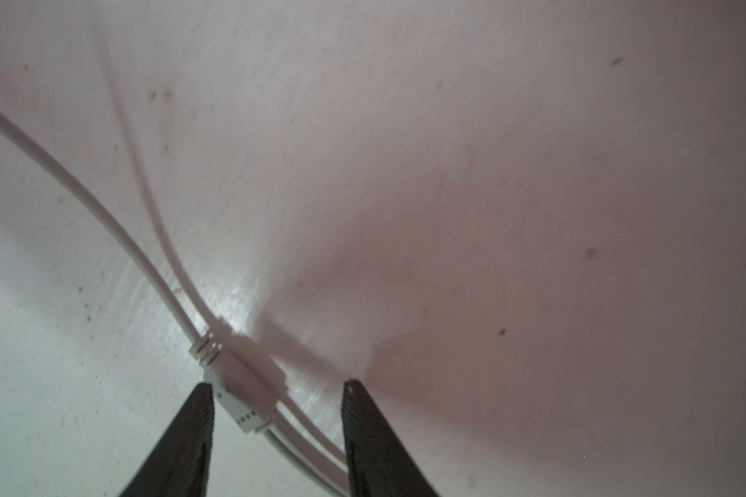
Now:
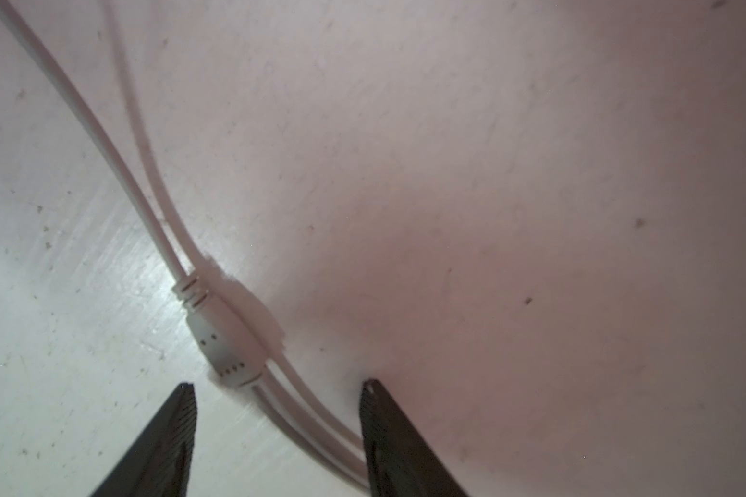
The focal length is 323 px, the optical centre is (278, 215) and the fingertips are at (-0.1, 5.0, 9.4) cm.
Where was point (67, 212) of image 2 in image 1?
[102, 289]
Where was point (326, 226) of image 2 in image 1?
[313, 281]
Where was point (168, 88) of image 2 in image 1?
[172, 182]
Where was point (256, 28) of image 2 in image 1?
[235, 129]
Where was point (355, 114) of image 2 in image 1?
[323, 187]
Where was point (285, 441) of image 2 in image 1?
[303, 479]
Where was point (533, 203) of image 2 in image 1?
[489, 245]
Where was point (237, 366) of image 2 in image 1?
[250, 414]
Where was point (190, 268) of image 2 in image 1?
[205, 327]
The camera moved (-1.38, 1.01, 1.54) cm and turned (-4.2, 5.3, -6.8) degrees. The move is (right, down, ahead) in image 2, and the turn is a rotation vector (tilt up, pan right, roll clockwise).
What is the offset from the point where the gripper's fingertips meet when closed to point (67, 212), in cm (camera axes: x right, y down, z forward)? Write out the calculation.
In image 1: (102, 289)
Lens distortion: small, but non-square pixels can throw off triangulation
Estimated depth ≈ 10.4 cm
Right of the camera = (x − centre x) × depth ÷ focal length = (67 − 278) × 10.4 ÷ 323 = -6.8 cm
Down from the camera = (y − centre y) × depth ÷ focal length = (212 − 215) × 10.4 ÷ 323 = -0.1 cm
Offset = (right, down, depth) − fingertips = (-6.8, -0.1, 10.4) − (-0.1, 5.0, 9.4) = (-6.7, -5.1, 1.0) cm
If I closed now, would that point be between the fingertips? no
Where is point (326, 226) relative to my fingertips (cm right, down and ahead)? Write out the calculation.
In image 1: (313, 281)
Lens distortion: small
Without the rotation = (313, 281) rotated by (4.2, -5.3, 6.8) degrees = (276, 258)
Shift in x = 276 − 326 = -50 px
Pixels from centre = 276 − 278 = -2 px
Depth = (focal length × move right − pixels from centre × move ahead) ÷ shift = (323 × (-1.38) − (-2) × 1.54) ÷ (-50) = (-445.74 − (-3.08)) ÷ (-50) = -442.66 ÷ (-50) = 8.9 cm
Right of the camera = (x − centre x) × depth ÷ focal length = (326 − 278) × 8.9 ÷ 323 = 1.3 cm
Down from the camera = (y − centre y) × depth ÷ focal length = (226 − 215) × 8.9 ÷ 323 = 0.3 cm
Offset = (right, down, depth) − fingertips = (1.3, 0.3, 8.9) − (-0.1, 5.0, 9.4) = (1.4, -4.7, -0.5) cm
If I closed now, would that point be between the fingertips? no
